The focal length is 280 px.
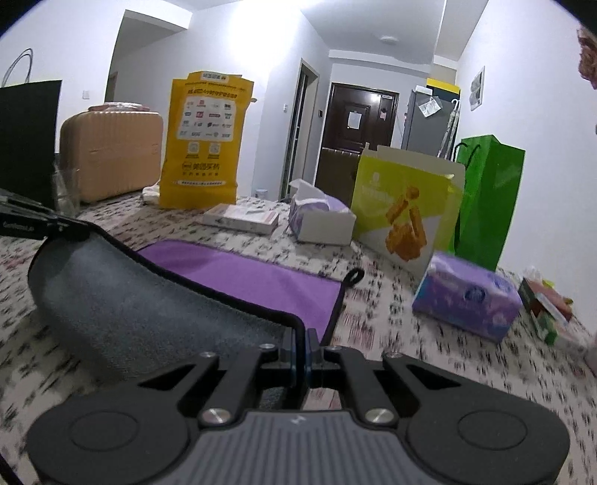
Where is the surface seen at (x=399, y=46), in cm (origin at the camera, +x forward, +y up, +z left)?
(277.4, 314.7, -140.1)

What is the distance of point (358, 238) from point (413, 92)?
2819 mm

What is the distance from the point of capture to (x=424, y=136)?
8.233 feet

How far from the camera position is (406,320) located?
0.303 meters

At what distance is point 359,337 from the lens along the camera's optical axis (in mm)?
266

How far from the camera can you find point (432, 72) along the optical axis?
2620 millimetres

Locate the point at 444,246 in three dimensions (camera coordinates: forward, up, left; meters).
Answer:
(0.395, 0.037, -0.227)

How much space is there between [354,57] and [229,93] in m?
4.461

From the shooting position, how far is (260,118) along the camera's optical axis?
8.328 feet

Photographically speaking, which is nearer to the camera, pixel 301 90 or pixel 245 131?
pixel 245 131

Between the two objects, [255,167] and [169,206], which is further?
[255,167]

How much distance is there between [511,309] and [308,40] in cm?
404.6

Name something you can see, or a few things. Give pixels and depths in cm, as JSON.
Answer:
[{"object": "towel", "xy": [239, 276], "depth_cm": 33.0}]

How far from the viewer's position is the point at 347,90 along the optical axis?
399.5 cm

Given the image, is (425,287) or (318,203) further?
(318,203)

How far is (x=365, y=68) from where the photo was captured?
368.5 centimetres

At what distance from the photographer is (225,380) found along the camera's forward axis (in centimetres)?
7.2

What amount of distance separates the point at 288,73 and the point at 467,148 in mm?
3135
